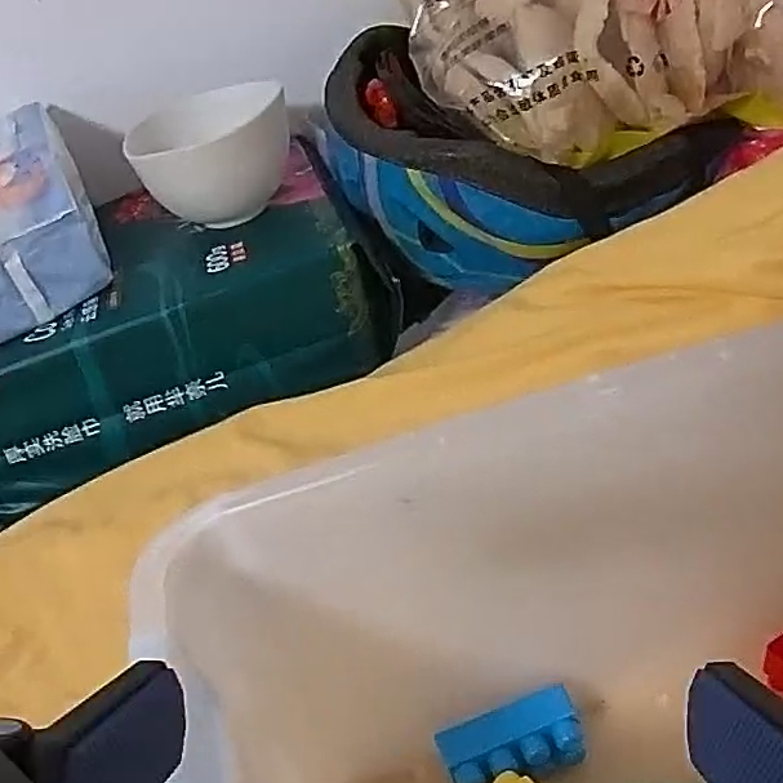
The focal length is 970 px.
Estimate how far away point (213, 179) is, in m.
0.499
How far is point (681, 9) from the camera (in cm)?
45.8
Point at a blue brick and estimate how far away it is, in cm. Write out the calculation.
Location: (511, 738)
Opposite edges: (444, 765), (580, 719)
Size in the image = sqrt((580 - 444)^2 + (765 - 719)^2) = 144 px
Actual size: about 4.9 cm
Distance = focal length * actual size / size in the image = 970 * 4.9 / 144 = 33.0 cm
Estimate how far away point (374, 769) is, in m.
0.326
